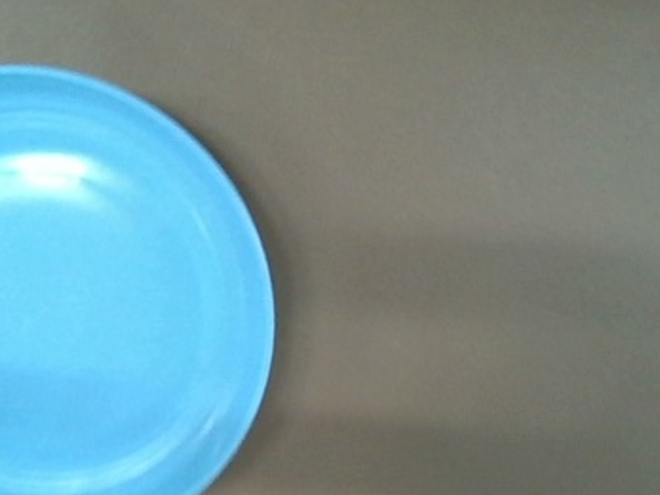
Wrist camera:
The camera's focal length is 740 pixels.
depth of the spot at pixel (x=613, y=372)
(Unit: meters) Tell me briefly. Estimated at 0.332 m.
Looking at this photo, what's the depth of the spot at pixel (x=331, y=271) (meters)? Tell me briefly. 0.313 m or so.
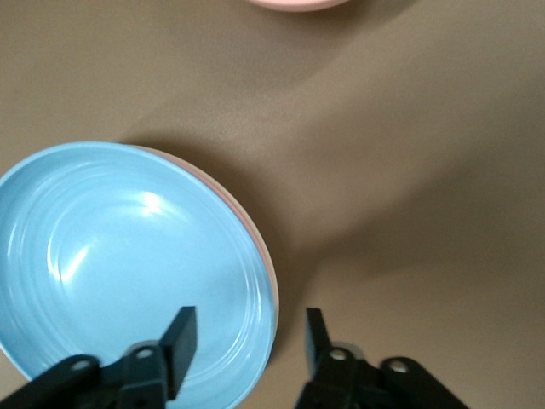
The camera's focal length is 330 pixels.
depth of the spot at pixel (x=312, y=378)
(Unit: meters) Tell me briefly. Estimated at 0.103 m.
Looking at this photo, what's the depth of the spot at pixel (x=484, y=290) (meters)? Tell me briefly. 0.208 m or so.
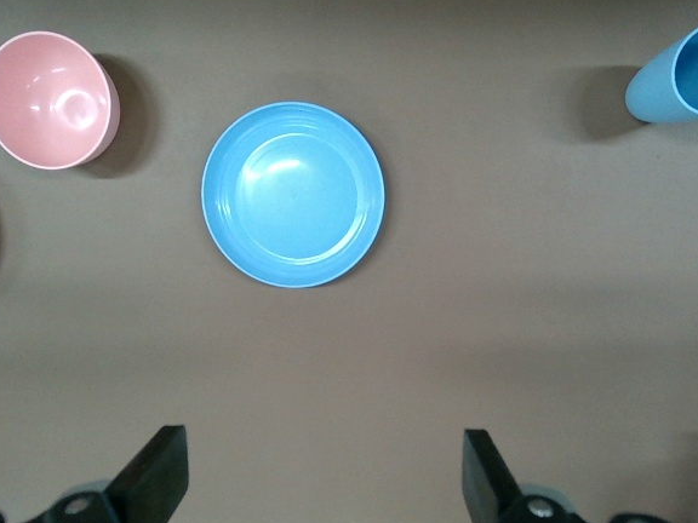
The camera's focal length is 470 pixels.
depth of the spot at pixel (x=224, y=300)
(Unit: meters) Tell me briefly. Estimated at 0.552 m.
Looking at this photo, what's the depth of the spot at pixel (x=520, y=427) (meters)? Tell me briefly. 0.545 m or so.
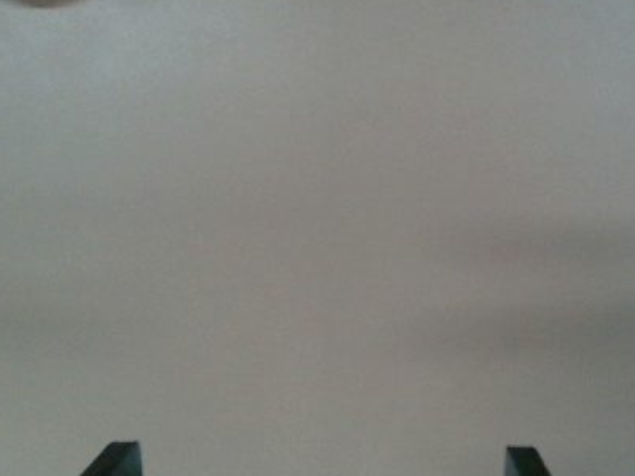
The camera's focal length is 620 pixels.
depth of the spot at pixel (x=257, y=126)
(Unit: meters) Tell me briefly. Estimated at 0.533 m.
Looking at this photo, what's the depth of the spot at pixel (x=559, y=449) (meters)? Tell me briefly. 0.585 m or so.
